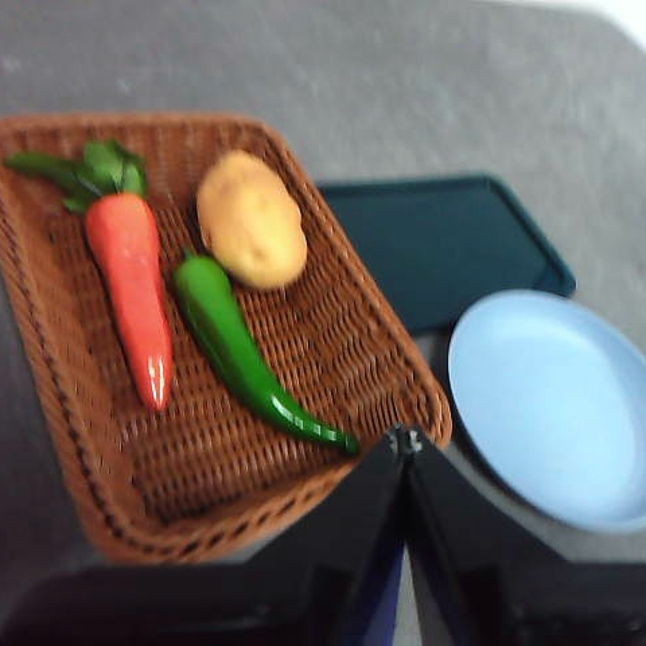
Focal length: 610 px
**Question:** Looking down the gripper's axis, how far ahead of the tips is the pepper at (240, 353), in mm? Leave out the unit.
**Answer:** 211

**Question:** What lateral offset do the fingertips have to make up to be aligned with the pepper at (240, 353), in mm? Leave out the unit. Positive means left.
**Answer:** +95

**Question:** how far left-right is the basket at (45, 337) relative to the hand
[mm] Leave out the unit. Positive means left.
**Answer:** +176

**Question:** Looking down the gripper's axis, how far ahead of the tips is the basket at (45, 337), in mm? Leave out the unit.
**Answer:** 164

